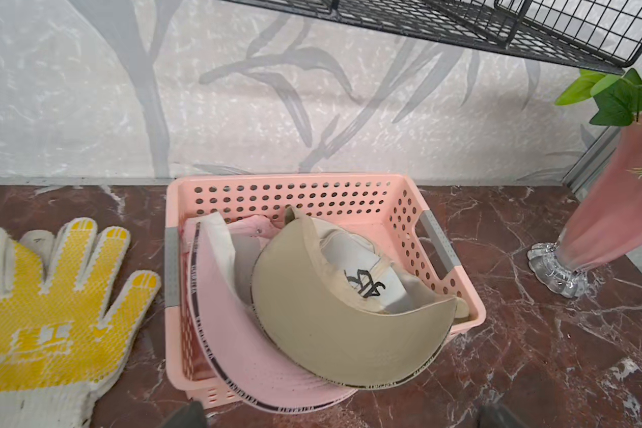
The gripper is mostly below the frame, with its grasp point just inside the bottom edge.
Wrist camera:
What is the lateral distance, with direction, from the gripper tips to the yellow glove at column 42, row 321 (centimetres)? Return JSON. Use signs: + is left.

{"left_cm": 26.9}

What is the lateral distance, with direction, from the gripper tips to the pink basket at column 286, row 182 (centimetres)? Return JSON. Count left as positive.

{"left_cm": 6.2}

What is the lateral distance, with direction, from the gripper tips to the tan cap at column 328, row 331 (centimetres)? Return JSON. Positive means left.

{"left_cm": 0.9}

